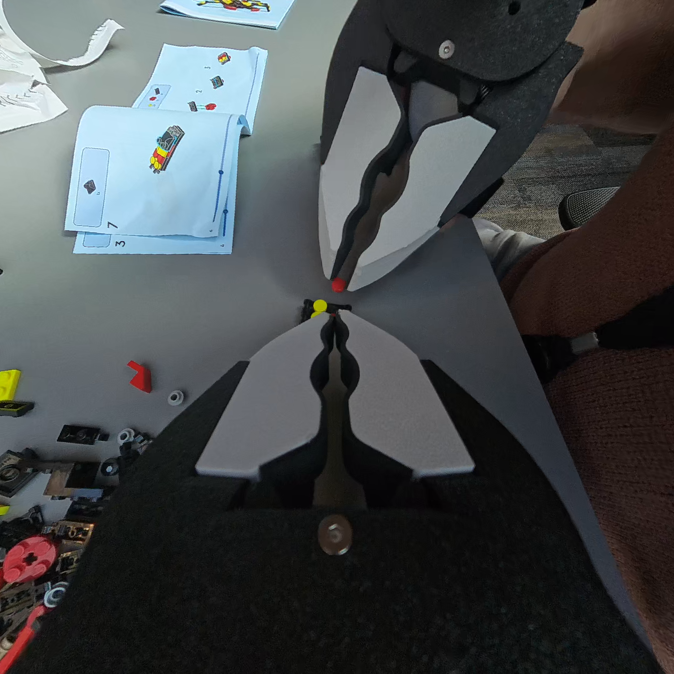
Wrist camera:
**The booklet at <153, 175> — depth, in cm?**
19.8 centimetres

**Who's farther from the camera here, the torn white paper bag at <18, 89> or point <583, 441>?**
the torn white paper bag at <18, 89>

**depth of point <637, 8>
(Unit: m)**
0.148 metres

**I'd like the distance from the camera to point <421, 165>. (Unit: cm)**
12.8 centimetres

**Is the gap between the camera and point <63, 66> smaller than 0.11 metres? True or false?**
false

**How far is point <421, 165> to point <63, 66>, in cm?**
38.0 centimetres

